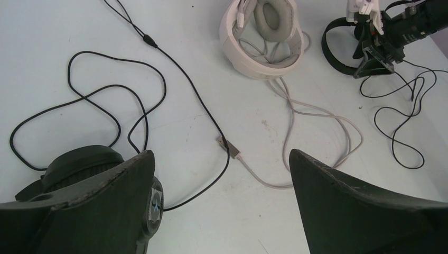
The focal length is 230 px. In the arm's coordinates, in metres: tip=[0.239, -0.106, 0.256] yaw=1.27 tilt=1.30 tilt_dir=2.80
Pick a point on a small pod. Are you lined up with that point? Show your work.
Small pod: at (149, 39)
Where the gripper would land, going straight down: (200, 198)
Error right in the picture ≈ -0.121 m
Error up in the picture ≈ 0.315 m
Picture right, in the arm's axes = (cos(yaw), sin(yaw)) = (cos(1.27), sin(1.27)) = (0.296, 0.955)
Picture up, in the arm's axes = (-sin(yaw), cos(yaw)) = (-0.955, 0.296)
Move = error right * picture right + error up * picture up = -0.121 * (0.296, 0.955) + 0.315 * (-0.955, 0.296) = (-0.337, -0.022) m
Target = tip + move = (0.239, -0.106) + (-0.337, -0.022) = (-0.098, -0.128) m
Length of the move = sqrt((-0.337)^2 + (-0.022)^2) = 0.338 m
Lined up (within 0.02 m)? 0.338 >= 0.02, so no
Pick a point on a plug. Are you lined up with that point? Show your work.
Plug: at (228, 146)
Where the gripper would land, going straight down: (200, 198)
Error right in the picture ≈ 0.048 m
Error up in the picture ≈ 0.094 m
Picture right, in the arm's axes = (cos(yaw), sin(yaw)) = (cos(1.27), sin(1.27)) = (0.296, 0.955)
Picture up, in the arm's axes = (-sin(yaw), cos(yaw)) = (-0.955, 0.296)
Move = error right * picture right + error up * picture up = 0.048 * (0.296, 0.955) + 0.094 * (-0.955, 0.296) = (-0.076, 0.074) m
Target = tip + move = (0.239, -0.106) + (-0.076, 0.074) = (0.163, -0.032) m
Length of the move = sqrt((-0.076)^2 + 0.074^2) = 0.106 m
Lined up (within 0.02 m)? 0.106 >= 0.02, so no
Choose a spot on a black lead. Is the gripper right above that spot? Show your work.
Black lead: at (188, 79)
Where the gripper would land, going straight down: (200, 198)
Error right in the picture ≈ -0.033 m
Error up in the picture ≈ 0.233 m
Picture right, in the arm's axes = (cos(yaw), sin(yaw)) = (cos(1.27), sin(1.27)) = (0.296, 0.955)
Picture up, in the arm's axes = (-sin(yaw), cos(yaw)) = (-0.955, 0.296)
Move = error right * picture right + error up * picture up = -0.033 * (0.296, 0.955) + 0.233 * (-0.955, 0.296) = (-0.232, 0.037) m
Target = tip + move = (0.239, -0.106) + (-0.232, 0.037) = (0.007, -0.069) m
Length of the move = sqrt((-0.232)^2 + 0.037^2) = 0.235 m
Lined up (within 0.02 m)? 0.235 >= 0.02, so no
